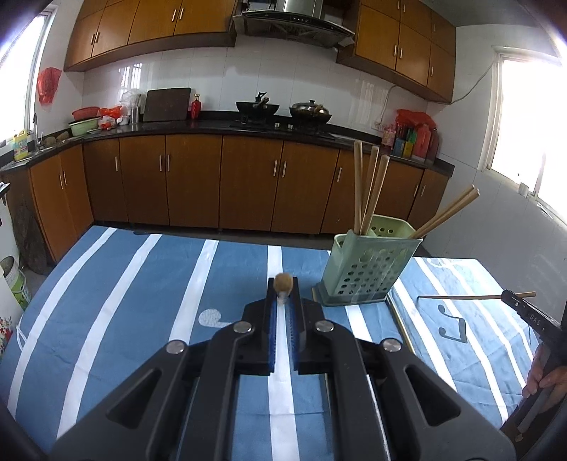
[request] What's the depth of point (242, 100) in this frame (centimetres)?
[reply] 152.6 cm
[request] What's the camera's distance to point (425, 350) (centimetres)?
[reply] 25.7 cm
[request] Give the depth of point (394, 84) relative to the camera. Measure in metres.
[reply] 1.527 m
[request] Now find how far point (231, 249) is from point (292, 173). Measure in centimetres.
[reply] 103.7 cm
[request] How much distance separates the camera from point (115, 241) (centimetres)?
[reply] 36.1 cm
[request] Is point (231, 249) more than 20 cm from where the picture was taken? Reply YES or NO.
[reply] YES
